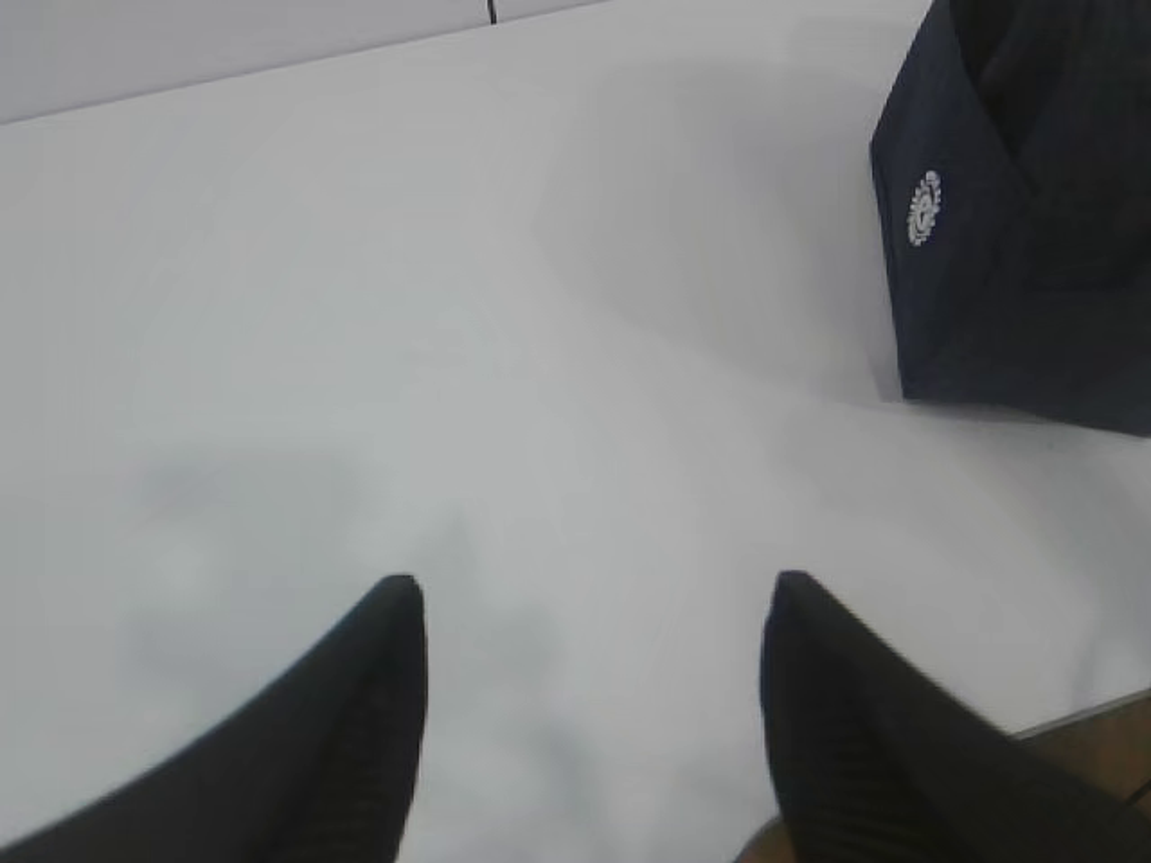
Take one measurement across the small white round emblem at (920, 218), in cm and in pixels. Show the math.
True span ≈ 3.6 cm
Opposite edges: (913, 245), (934, 173)
Apparent span = √((934 − 913)² + (245 − 173)²) = 75 px
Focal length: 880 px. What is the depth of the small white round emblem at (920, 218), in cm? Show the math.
Distance from the camera = focal length × true span ÷ apparent span = 880 × 3.6 ÷ 75 = 42.2 cm
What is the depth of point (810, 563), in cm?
40.5
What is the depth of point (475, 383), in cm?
48.2
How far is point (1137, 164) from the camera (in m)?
0.310
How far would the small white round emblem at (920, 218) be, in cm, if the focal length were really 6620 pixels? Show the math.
Distance from the camera = focal length × true span ÷ apparent span = 6620 × 3.6 ÷ 75 = 317.8 cm
